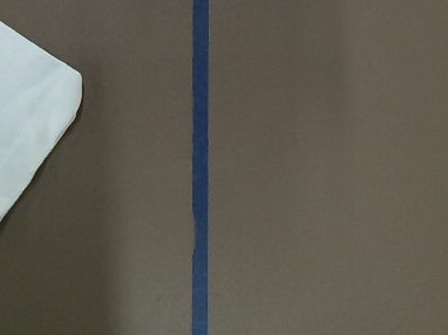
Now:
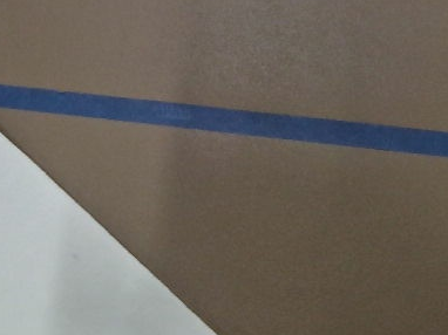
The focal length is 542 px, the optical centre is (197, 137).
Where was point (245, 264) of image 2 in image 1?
[58, 10]
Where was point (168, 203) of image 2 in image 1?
out of view
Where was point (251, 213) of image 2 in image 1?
out of view
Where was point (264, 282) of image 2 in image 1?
[70, 20]
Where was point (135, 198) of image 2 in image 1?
out of view
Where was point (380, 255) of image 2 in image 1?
out of view
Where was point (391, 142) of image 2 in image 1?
out of view
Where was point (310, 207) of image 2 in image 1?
out of view
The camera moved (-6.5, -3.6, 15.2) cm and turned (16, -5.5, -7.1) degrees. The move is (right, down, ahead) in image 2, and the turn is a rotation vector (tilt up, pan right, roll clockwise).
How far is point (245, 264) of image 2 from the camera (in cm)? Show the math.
Match in image 1: (58, 10)
Lens distortion: small
Without the rotation = (58, 10) rotated by (-16, 5.5, 7.1) degrees = (122, 152)
Shift in x = 122 − 245 = -123 px
Pixels from centre = 122 − 197 = -75 px
Depth = (focal length × move right − pixels from centre × move ahead) / shift = (542 × (-6.5) − (-75) × 15.2) / (-123) = (-3523 − (-1140)) / (-123) = -2383 / (-123) = 19.4 cm
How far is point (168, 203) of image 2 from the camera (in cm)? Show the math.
Match in image 1: out of view, so can't triangulate
Depth ≈ 20.4 cm
